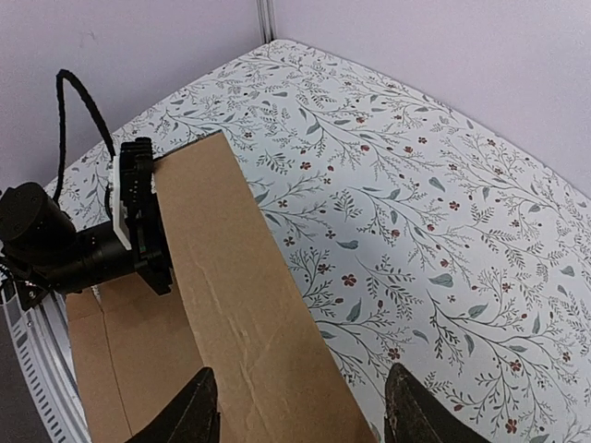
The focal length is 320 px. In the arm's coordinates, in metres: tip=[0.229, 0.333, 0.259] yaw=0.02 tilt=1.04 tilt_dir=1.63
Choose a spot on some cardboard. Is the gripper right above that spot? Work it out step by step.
Cardboard: at (238, 320)
Spot straight below the gripper: (305, 389)
Gap right in the picture: about -0.030 m
Gap up in the picture: about 0.034 m
Picture right, in the arm's axes = (cos(yaw), sin(yaw)) = (cos(0.02), sin(0.02)) = (1.000, 0.020)
Picture up, in the arm's axes = (-sin(yaw), cos(yaw)) = (-0.020, 1.000)
Move = gap right * picture right + gap up * picture up = -0.030 * (1.000, 0.020) + 0.034 * (-0.020, 1.000) = (-0.031, 0.033) m
New position = tip + move = (0.229, 0.333) + (-0.031, 0.033) = (0.198, 0.366) m
Length of the move = sqrt((-0.031)^2 + 0.033^2) = 0.045 m
Lined up (within 0.02 m)? 0.045 >= 0.02, so no
